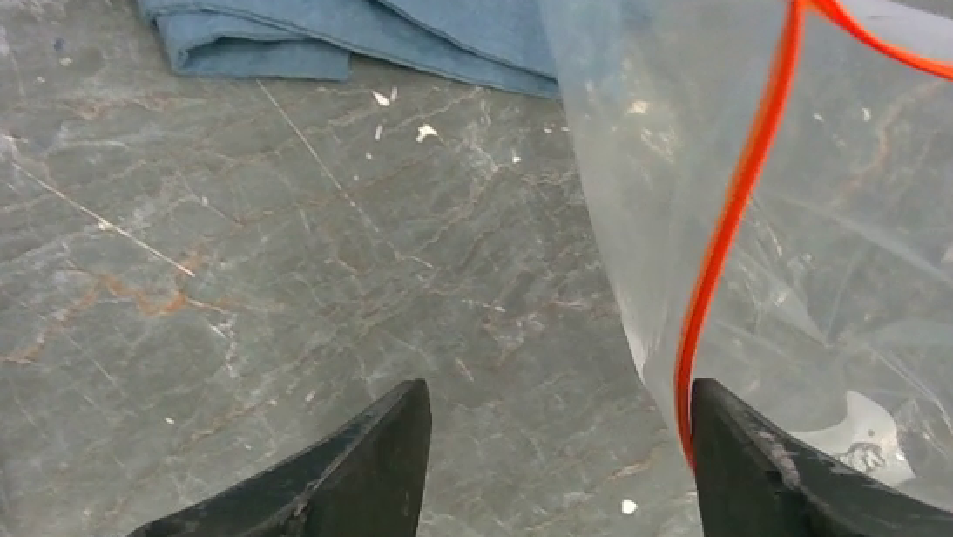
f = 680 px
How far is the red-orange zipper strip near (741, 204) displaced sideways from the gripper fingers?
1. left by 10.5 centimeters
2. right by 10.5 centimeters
2. right by 10.5 centimeters
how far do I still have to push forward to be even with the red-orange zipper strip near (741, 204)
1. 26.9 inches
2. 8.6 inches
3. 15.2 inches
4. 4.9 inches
2. 8.6 inches
